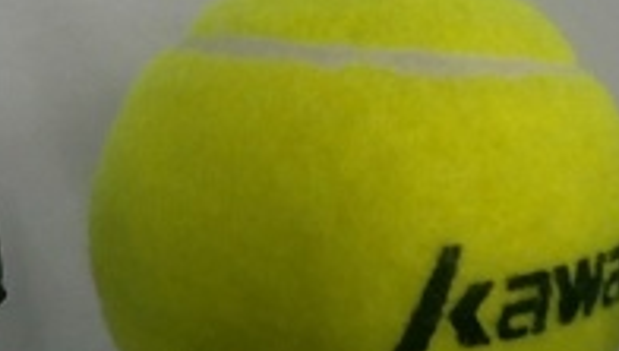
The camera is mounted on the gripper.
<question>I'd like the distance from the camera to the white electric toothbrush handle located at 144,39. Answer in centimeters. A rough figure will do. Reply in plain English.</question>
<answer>I'd need a view that shows the white electric toothbrush handle, and this one doesn't.</answer>
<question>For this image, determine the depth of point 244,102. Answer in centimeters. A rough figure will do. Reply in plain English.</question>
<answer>Roughly 6 cm from the viewpoint.</answer>
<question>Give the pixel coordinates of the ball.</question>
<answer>367,232</answer>
